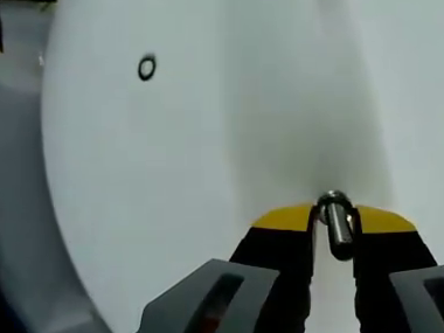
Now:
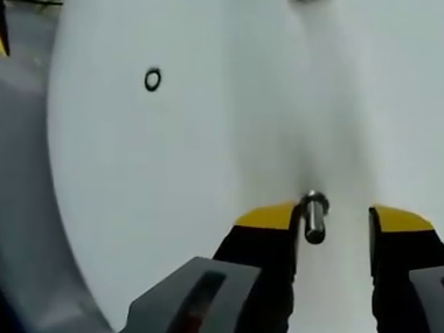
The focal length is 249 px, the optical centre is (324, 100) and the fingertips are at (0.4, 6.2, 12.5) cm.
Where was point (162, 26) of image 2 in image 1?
[161, 10]
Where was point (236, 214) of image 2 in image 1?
[249, 216]
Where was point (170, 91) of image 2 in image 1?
[167, 81]
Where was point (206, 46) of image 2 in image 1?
[205, 28]
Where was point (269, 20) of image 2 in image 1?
out of view
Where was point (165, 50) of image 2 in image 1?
[162, 36]
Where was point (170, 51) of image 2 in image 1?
[167, 37]
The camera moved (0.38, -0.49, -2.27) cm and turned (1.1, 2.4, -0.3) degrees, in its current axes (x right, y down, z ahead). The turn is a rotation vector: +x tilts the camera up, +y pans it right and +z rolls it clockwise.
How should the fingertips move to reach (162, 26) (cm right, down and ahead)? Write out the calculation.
Match in image 1: (161, 10)
Lens distortion: too large to triangulate
Estimated depth ≈ 17.2 cm
Right of the camera ≈ -13.7 cm
Down from the camera ≈ -6.3 cm
Offset = (right, down, depth) - fingertips = (-13.7, -6.3, 17.2) - (0.4, 6.2, 12.5) = (-14.1, -12.5, 4.7) cm
Between the fingers? no
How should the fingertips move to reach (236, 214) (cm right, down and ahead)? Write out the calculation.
Match in image 1: (249, 216)
Lens distortion: too large to triangulate
Estimated depth ≈ 15.2 cm
Right of the camera ≈ -6.1 cm
Down from the camera ≈ 8.0 cm
Offset = (right, down, depth) - fingertips = (-6.1, 8.0, 15.2) - (0.4, 6.2, 12.5) = (-6.5, 1.8, 2.7) cm
Between the fingers? no
